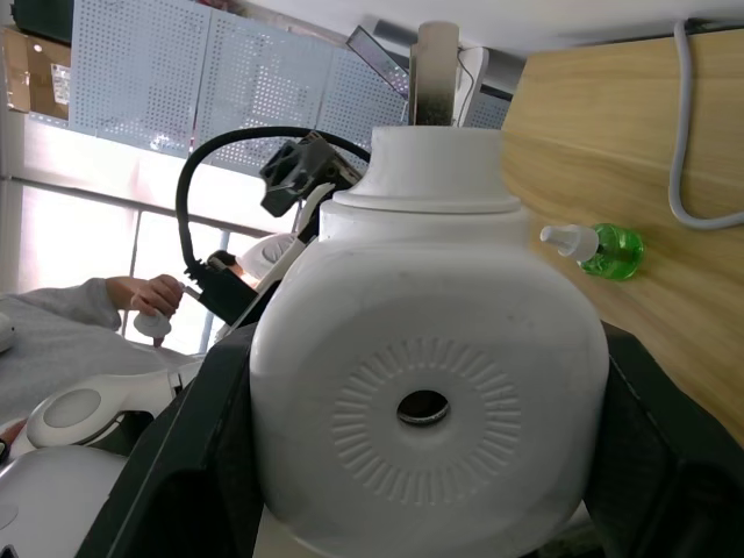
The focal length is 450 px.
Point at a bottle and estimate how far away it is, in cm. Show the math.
Location: (608, 250)
Edge pixels: (540, 233), (640, 259)
Apparent size = √((640 − 540)² + (259 − 233)²) = 103 px
Actual size ≈ 8.5 cm
Distance from the camera = focal length × actual size / apparent size = 450 × 8.5 / 103 = 37.1 cm
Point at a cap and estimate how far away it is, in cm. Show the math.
Location: (577, 241)
Edge pixels: (548, 243), (598, 243)
Apparent size = 598 − 548 = 50 px
Actual size ≈ 3.9 cm
Distance from the camera = focal length × actual size / apparent size = 450 × 3.9 / 50 = 35.1 cm
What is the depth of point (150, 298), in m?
0.881
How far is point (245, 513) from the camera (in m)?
0.068
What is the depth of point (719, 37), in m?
0.340
